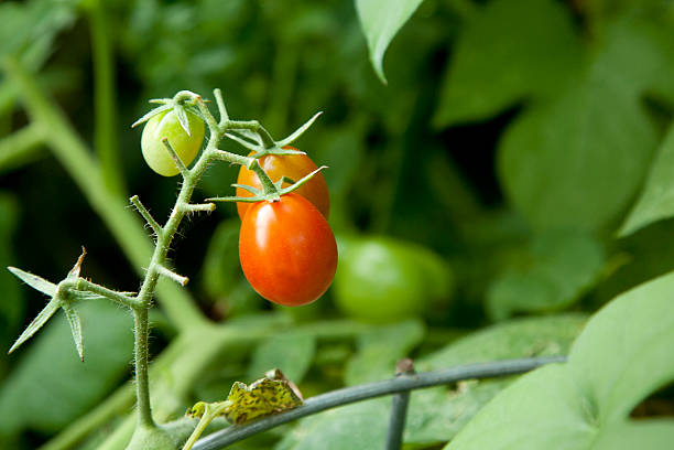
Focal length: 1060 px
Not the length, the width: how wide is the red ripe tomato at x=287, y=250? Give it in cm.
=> About 2.4 cm, judging by the image.
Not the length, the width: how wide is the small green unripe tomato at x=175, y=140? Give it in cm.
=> About 1.7 cm, judging by the image.
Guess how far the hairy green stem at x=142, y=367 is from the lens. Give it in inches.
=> It's roughly 10.1 in from the lens.
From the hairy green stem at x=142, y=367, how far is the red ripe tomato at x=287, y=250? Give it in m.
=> It's about 0.045 m.
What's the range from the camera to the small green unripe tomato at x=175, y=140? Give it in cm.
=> I'd estimate 26.6 cm.
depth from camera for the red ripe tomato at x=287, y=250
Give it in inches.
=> Roughly 10.3 in.
